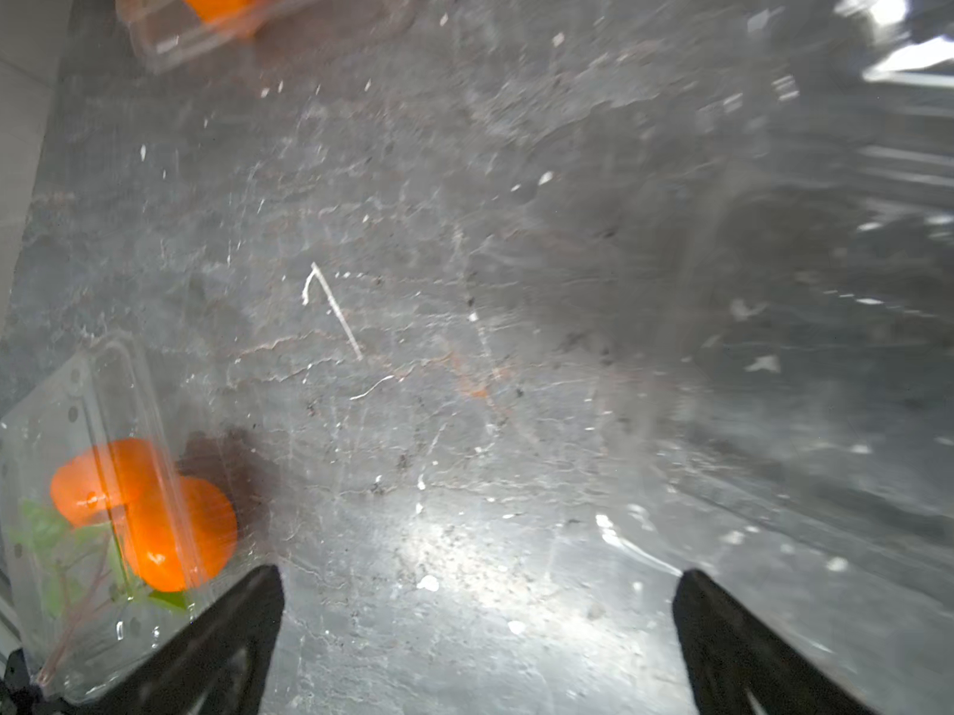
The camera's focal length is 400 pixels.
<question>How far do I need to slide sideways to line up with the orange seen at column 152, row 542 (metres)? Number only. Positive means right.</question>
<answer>-0.185</answer>
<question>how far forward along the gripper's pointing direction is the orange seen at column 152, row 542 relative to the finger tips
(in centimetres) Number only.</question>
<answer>9.3</answer>
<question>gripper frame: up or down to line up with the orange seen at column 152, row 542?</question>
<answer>down</answer>
